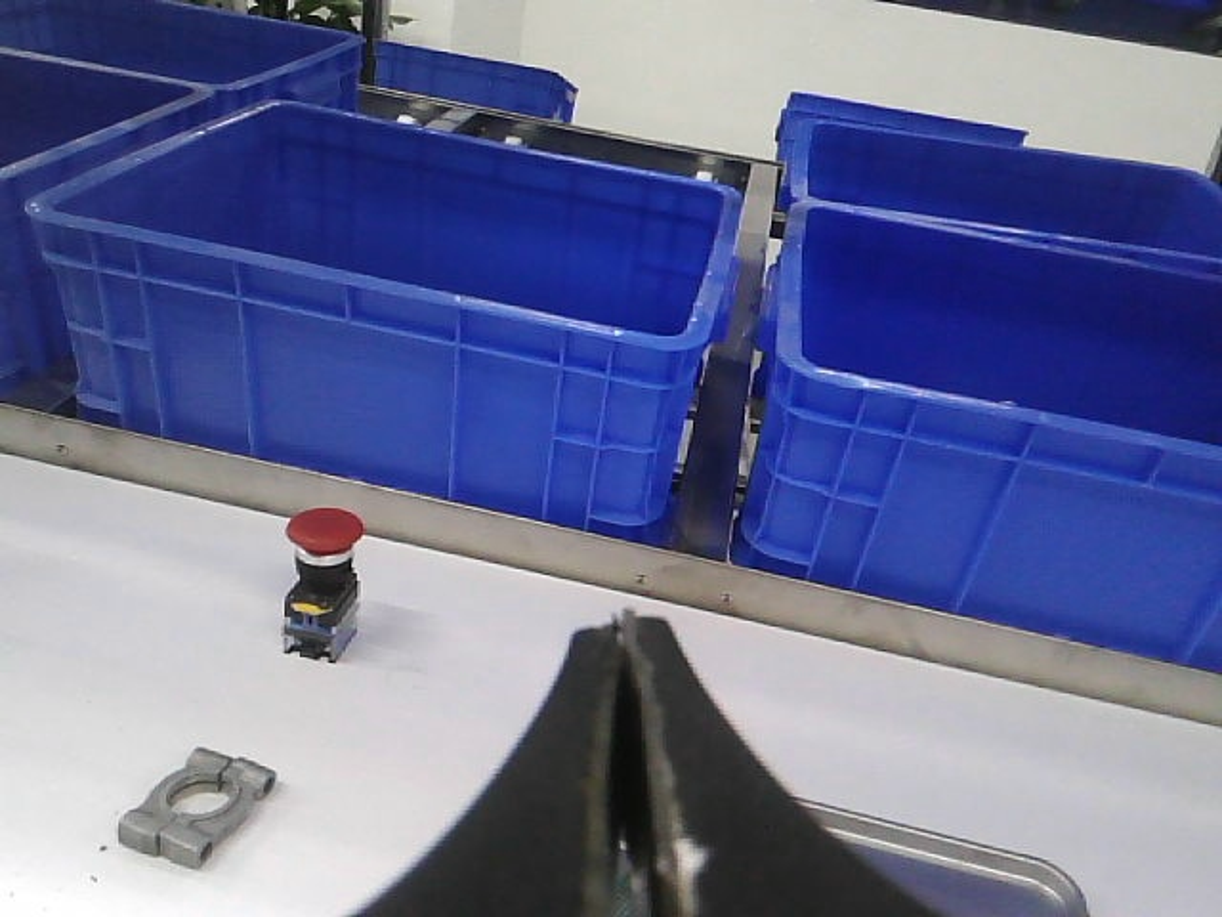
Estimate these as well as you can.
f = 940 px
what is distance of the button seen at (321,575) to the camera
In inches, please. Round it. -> The camera is 19 inches from the button seen at (321,575).
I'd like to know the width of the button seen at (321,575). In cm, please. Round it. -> About 3 centimeters, judging by the image.
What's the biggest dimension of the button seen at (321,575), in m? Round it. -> 0.08 meters.
